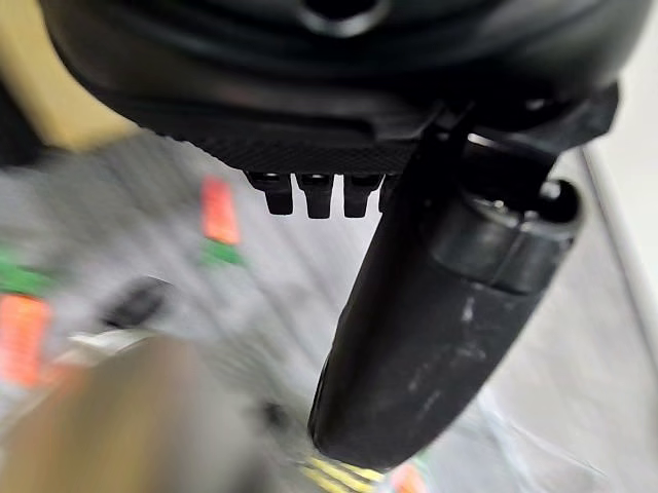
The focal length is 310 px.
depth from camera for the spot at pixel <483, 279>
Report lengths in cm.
Roughly 5.4 centimetres.

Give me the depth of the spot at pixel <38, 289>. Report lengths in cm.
That's 50.7 centimetres.

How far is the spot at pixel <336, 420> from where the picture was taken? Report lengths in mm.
84 millimetres, roughly.

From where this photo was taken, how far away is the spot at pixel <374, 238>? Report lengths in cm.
Maybe 7.2 centimetres.

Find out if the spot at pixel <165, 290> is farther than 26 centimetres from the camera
Yep

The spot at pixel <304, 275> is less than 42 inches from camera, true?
Yep

